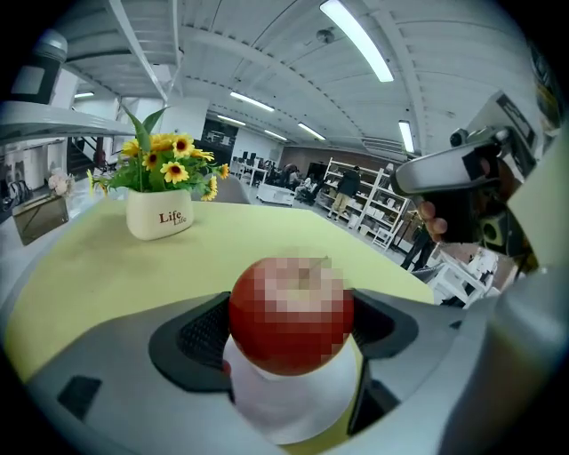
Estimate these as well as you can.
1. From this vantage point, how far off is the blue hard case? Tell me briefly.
I can't see the blue hard case here.
